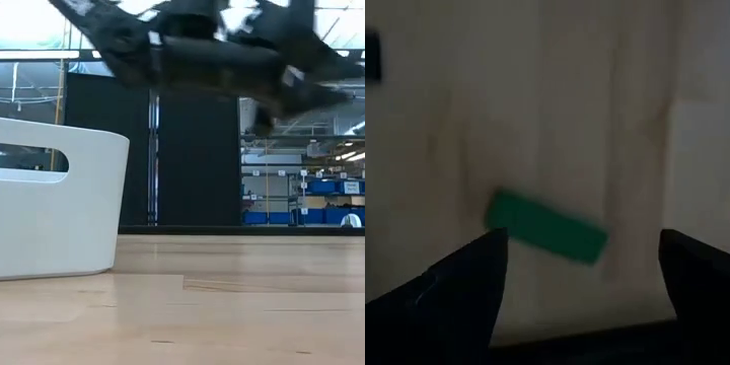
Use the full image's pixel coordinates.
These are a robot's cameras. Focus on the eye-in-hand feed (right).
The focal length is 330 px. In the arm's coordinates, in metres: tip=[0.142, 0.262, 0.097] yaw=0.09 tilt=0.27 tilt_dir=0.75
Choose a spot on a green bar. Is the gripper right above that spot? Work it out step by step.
Green bar: pixel (546, 228)
Where the gripper would land: (536, 180)
Error right in the image ≈ 0.004 m
Error up in the image ≈ -0.029 m
Image right, in the arm's axes = (cos(yaw), sin(yaw)) = (cos(0.09), sin(0.09)) = (0.996, 0.090)
Image up, in the arm's axes = (-sin(yaw), cos(yaw)) = (-0.090, 0.996)
Move = error right × image right + error up × image up = 0.004 × (0.996, 0.090) + (-0.029) × (-0.090, 0.996) = (0.007, -0.029) m
New position = tip + move = (0.142, 0.262) + (0.007, -0.029) = (0.149, 0.233) m
Distance to move = √(0.007² + (-0.029)²) = 0.030 m
Lined up (within 0.02 m)? 0.030 ≥ 0.02, so no
